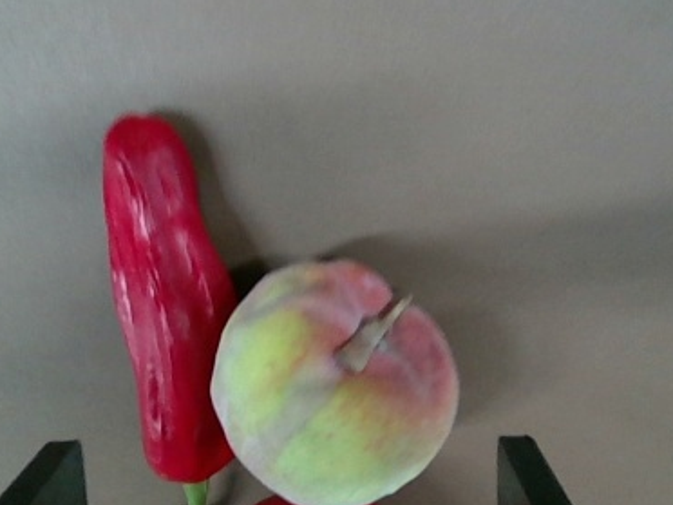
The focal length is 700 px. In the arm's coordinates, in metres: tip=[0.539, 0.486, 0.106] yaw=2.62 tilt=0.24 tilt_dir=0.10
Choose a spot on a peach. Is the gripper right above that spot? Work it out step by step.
Peach: pixel (337, 381)
Where the gripper would land: (334, 354)
Error right in the picture ≈ 0.001 m
Error up in the picture ≈ -0.008 m
Picture right, in the arm's axes = (cos(yaw), sin(yaw)) = (cos(2.62), sin(2.62)) = (-0.867, 0.498)
Picture up, in the arm's axes = (-sin(yaw), cos(yaw)) = (-0.498, -0.867)
Move = error right × picture right + error up × picture up = 0.001 × (-0.867, 0.498) + (-0.008) × (-0.498, -0.867) = (0.003, 0.007) m
Target = tip + move = (0.539, 0.486) + (0.003, 0.007) = (0.542, 0.493) m
Length of the move = √(0.003² + 0.007²) = 0.008 m
Lined up (within 0.02 m)? 0.008 < 0.02, so yes
